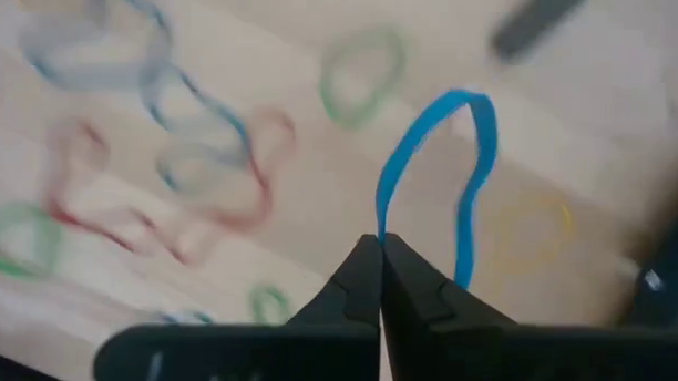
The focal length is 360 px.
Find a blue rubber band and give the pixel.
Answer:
(472, 171)

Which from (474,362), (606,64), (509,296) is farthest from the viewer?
(509,296)

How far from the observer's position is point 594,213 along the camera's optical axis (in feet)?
0.861

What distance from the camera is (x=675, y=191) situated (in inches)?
10.19

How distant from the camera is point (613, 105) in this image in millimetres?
248

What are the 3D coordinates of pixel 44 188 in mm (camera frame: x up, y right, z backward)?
(1, -219, -265)

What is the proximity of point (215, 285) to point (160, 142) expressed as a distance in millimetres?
115

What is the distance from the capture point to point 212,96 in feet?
0.825

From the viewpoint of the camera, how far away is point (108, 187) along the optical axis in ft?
0.868

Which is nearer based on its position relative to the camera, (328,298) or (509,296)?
(328,298)

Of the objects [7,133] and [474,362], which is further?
[7,133]

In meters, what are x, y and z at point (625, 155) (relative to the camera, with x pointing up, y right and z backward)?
(0.025, 0.204, -0.254)

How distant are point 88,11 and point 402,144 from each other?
233mm

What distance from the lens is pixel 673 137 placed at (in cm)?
25.2

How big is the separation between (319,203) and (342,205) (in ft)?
0.056

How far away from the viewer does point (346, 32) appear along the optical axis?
24.2cm

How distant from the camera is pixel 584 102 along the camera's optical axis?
0.814 ft

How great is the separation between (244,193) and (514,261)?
209mm
